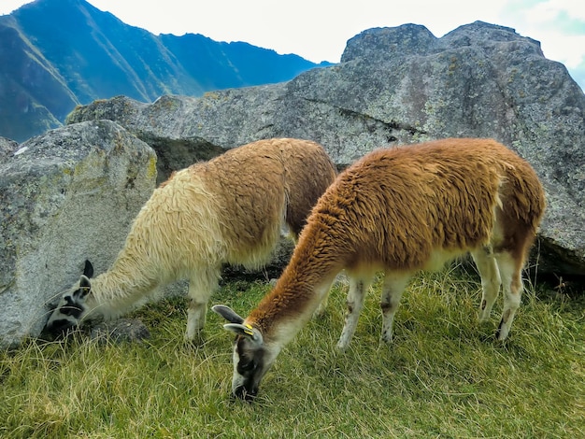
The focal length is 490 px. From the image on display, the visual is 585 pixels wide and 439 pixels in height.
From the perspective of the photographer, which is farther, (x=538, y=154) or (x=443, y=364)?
(x=538, y=154)

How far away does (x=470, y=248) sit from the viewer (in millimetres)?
4652

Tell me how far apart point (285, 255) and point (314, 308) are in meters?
2.94

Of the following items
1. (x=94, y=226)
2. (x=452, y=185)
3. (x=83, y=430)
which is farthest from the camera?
(x=94, y=226)

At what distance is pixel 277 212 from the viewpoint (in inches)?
219

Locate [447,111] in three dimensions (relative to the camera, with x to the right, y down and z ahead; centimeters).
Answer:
(215, -150, 676)

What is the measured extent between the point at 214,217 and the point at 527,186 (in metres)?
3.18

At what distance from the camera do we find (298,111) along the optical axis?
7434 mm

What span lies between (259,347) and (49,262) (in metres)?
2.68

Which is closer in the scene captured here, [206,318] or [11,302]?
[11,302]

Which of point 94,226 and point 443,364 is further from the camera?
point 94,226

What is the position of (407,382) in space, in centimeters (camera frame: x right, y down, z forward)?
(101, 143, 427)

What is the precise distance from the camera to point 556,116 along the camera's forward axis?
6215 mm

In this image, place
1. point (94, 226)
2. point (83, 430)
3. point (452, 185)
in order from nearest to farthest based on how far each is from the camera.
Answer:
point (83, 430) → point (452, 185) → point (94, 226)

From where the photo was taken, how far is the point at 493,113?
6.61 m

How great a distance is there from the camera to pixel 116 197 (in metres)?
6.10

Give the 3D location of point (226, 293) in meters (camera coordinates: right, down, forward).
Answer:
(-0.93, 1.05, 6.89)

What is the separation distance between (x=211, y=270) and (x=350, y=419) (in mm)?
2308

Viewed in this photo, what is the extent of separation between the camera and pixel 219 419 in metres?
3.78

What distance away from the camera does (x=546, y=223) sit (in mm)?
5652

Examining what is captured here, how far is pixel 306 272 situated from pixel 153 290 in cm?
212

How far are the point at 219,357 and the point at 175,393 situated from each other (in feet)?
2.80

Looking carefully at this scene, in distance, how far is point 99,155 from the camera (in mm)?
5707
